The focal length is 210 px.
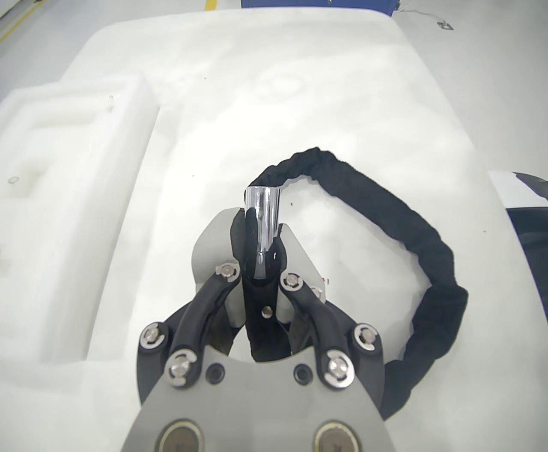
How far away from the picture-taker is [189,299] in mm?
172

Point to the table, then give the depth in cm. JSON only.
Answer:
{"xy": [308, 85], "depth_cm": 27.9}

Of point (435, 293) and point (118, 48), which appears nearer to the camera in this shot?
point (435, 293)

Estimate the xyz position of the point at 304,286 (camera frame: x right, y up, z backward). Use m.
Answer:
(0.018, -0.024, -0.088)

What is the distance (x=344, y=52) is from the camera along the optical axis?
0.310 m

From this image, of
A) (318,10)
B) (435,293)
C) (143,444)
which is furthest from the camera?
(318,10)

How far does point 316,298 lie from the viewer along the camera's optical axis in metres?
0.083

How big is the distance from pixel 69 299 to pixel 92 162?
12.2 cm

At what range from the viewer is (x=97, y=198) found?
17.4cm

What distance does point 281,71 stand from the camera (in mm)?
293

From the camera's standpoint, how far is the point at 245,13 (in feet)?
1.211

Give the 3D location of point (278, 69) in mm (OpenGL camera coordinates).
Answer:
(24, 237, -295)

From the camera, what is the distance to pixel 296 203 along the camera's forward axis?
0.206 meters

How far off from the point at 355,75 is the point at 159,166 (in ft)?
0.990

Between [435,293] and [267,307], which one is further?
[435,293]

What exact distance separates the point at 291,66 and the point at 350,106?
11.5cm

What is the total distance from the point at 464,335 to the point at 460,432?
7.1cm

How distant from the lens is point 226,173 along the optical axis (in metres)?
0.224
